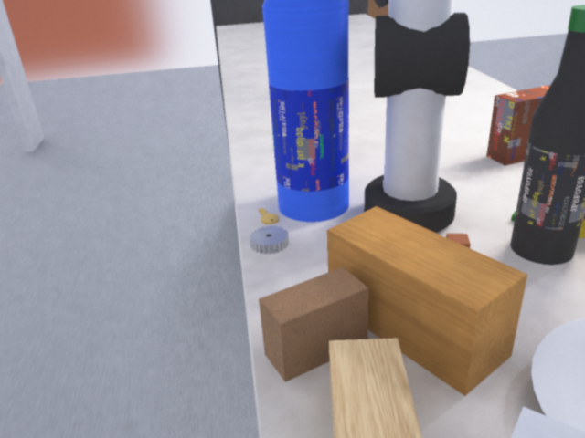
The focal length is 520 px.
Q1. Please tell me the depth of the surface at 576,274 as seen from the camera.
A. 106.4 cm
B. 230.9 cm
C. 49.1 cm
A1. C.

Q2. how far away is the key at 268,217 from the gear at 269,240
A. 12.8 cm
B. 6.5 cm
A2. B.

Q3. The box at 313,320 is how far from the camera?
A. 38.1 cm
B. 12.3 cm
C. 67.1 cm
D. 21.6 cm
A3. A.

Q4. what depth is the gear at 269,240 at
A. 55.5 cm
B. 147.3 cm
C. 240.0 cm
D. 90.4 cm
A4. A.

